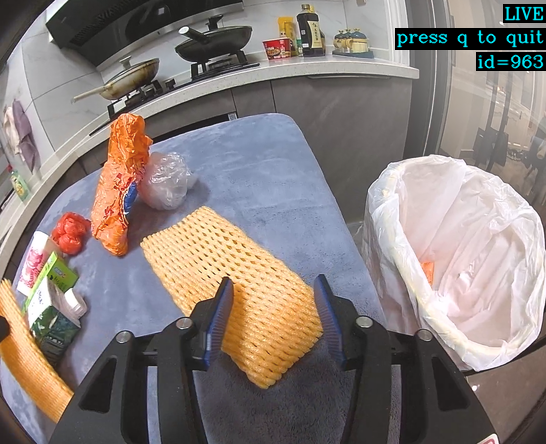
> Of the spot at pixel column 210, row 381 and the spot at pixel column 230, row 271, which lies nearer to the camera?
The spot at pixel column 210, row 381, by the look of it.
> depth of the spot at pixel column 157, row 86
790 millimetres, roughly.
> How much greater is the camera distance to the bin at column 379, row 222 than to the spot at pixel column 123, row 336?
Roughly 102 millimetres farther from the camera.
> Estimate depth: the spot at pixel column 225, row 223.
Close to 163 millimetres.
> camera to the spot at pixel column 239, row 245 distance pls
Maybe 147 millimetres.
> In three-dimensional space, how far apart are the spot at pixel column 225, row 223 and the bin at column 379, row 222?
That's roughly 124 millimetres.
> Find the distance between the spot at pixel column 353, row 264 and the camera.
139 millimetres, roughly.
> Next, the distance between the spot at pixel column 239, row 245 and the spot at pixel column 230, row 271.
Somewhere around 21 millimetres.
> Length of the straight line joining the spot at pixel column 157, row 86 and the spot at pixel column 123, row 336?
Roughly 1147 millimetres.
